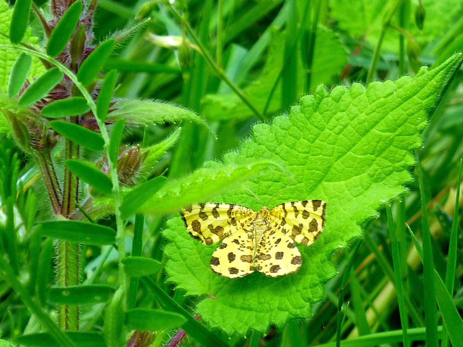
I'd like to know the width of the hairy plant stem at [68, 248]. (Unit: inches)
0.2 in
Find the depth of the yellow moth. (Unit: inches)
8.0 in
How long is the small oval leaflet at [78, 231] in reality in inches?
0.7 in
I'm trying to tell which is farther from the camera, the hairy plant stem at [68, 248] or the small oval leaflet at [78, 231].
The hairy plant stem
